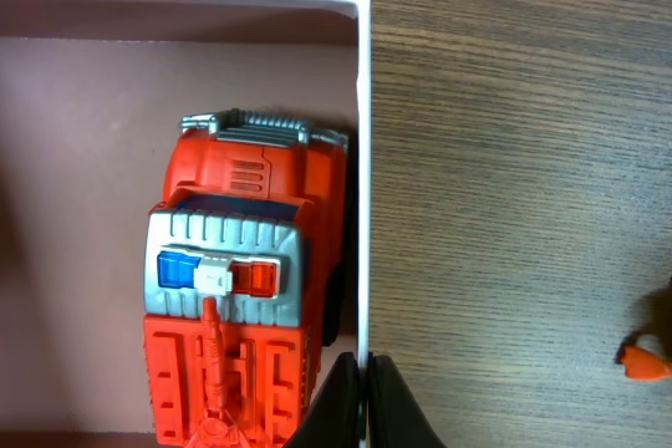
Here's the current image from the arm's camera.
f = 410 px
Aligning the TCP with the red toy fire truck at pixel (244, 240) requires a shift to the left.
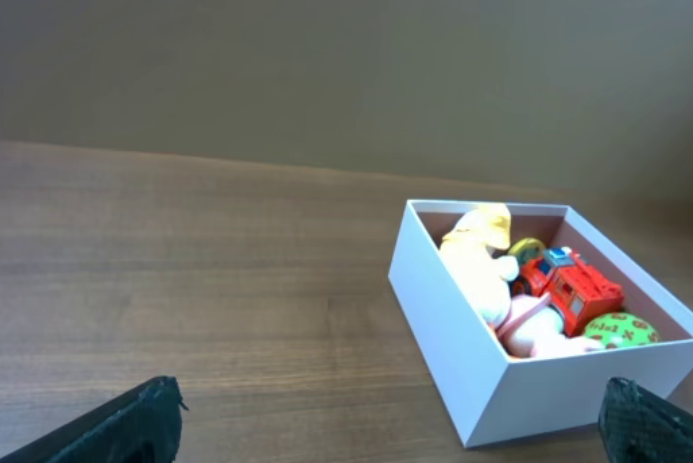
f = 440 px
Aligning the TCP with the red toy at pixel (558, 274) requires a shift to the right.
